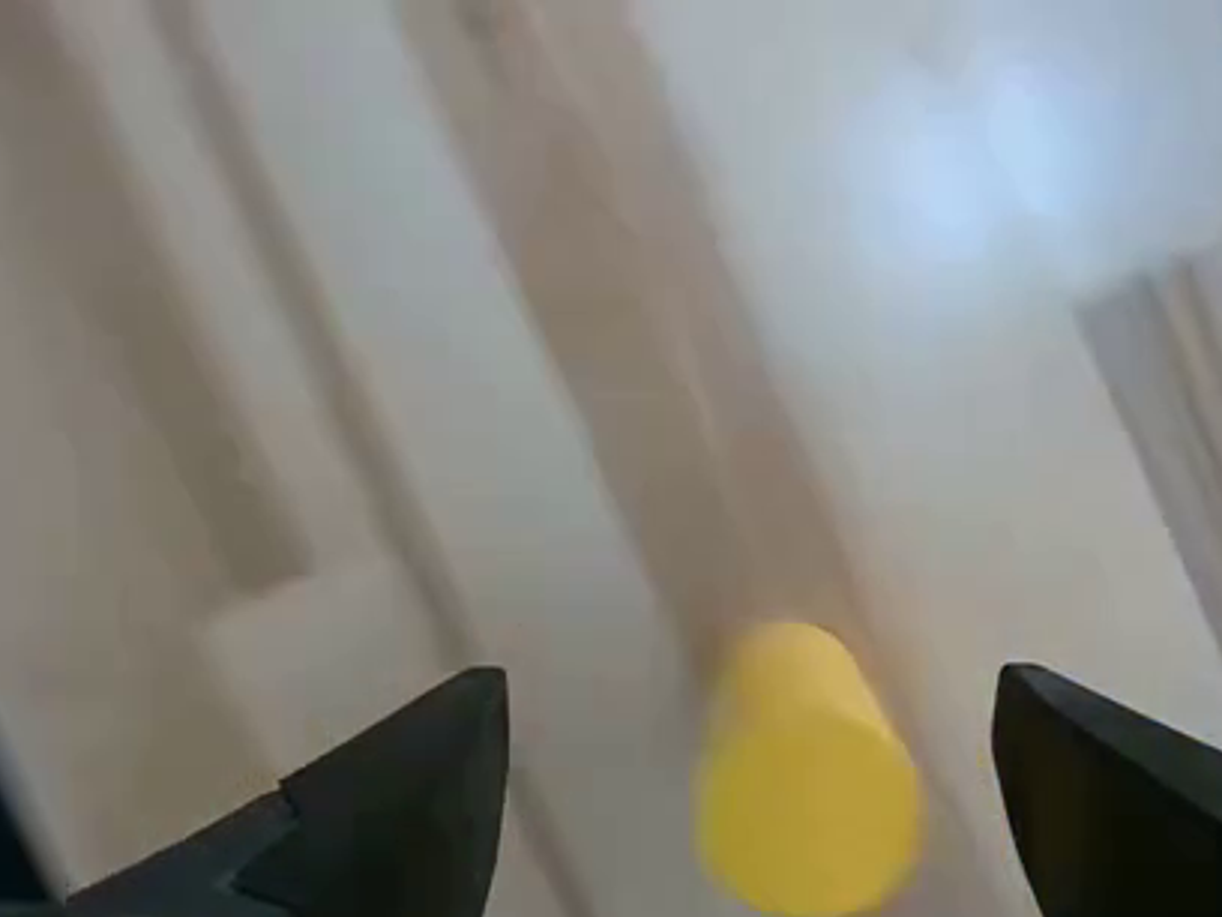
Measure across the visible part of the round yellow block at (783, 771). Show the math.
True span ~ 2.7 cm
Endpoints: (696, 771), (917, 771)
Apparent span = 917 - 696 = 221 px
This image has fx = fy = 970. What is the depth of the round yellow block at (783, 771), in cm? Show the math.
Distance = focal length * true span / apparent span = 970 * 2.7 / 221 = 11.9 cm
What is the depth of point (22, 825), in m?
0.205
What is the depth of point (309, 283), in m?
0.185
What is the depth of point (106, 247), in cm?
18.9
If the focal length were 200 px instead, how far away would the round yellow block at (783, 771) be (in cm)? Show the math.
Distance = focal length * true span / apparent span = 200 * 2.7 / 221 = 2.4 cm
